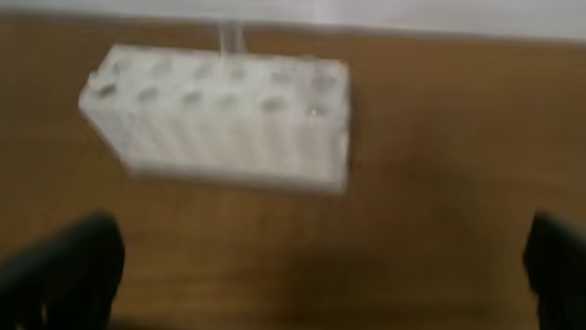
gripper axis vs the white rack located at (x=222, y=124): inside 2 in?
No.

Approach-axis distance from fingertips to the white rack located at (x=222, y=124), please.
The white rack located at (x=222, y=124): 6.4 in.

